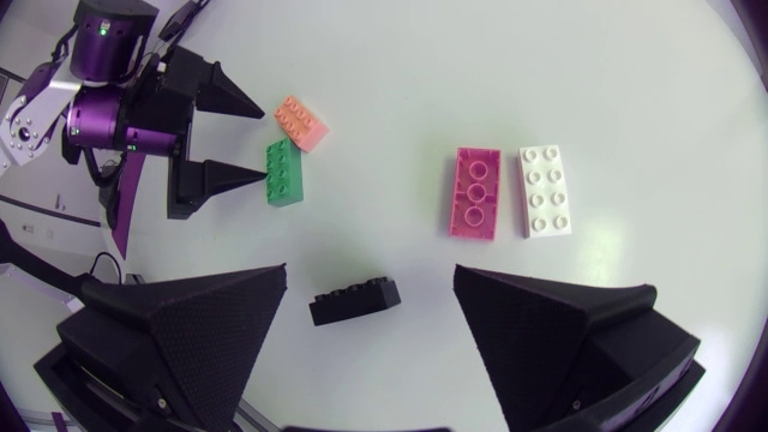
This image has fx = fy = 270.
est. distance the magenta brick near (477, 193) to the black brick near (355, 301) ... 113 millimeters
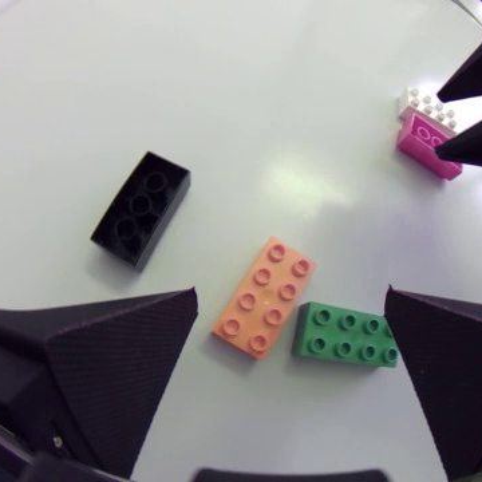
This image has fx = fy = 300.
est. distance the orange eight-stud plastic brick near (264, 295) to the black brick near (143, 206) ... 85 millimeters
